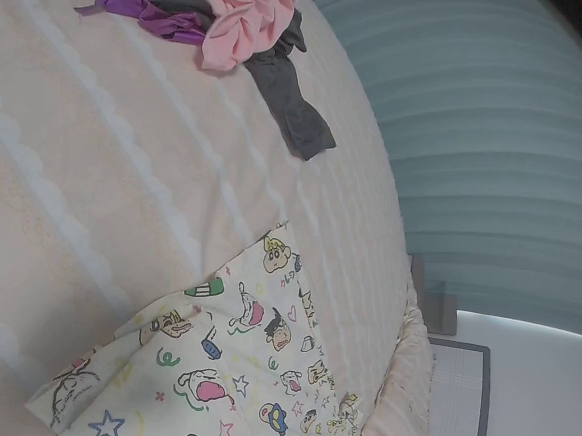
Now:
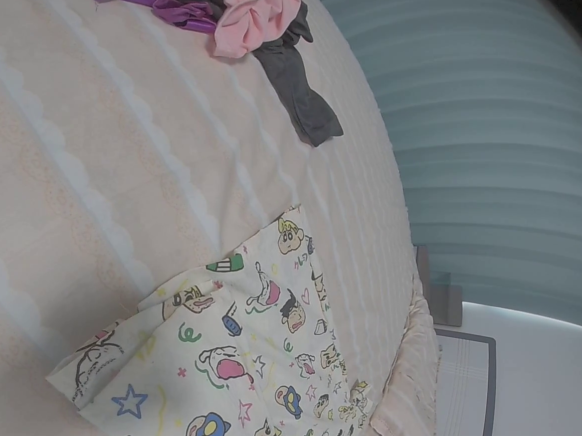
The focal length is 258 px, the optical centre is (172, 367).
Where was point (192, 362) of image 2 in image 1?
[171, 386]
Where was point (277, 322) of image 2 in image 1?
[261, 341]
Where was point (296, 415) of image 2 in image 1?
[281, 432]
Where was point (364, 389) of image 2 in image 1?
[354, 402]
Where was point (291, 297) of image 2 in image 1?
[276, 316]
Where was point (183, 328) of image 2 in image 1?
[161, 353]
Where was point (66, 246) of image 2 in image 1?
[43, 275]
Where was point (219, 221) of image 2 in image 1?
[201, 243]
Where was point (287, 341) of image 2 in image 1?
[272, 359]
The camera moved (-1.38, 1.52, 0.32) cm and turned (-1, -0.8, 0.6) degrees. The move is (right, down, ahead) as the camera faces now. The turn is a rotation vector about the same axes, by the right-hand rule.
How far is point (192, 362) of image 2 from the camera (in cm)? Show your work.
Same point in image 1: (171, 386)
Lens distortion: small
Corrected for the turn = (171, 386) rotated by (1, 0.8, -0.6) degrees = (175, 381)
Parallax in y = 381 - 362 = 19 px
Pixels from centre = 381 - 367 = 14 px
Depth = (focal length * move down - pixels from centre * move ahead) / parallax = (258 * 1.52 - 14 * 0.32) / 19 = (392.16 - 4.48) / 19 = 387.68 / 19 = 20.4 cm
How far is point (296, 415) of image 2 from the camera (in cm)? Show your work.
Same point in image 1: (281, 432)
Lens distortion: too large to triangulate
Estimated depth ≈ 31.3 cm
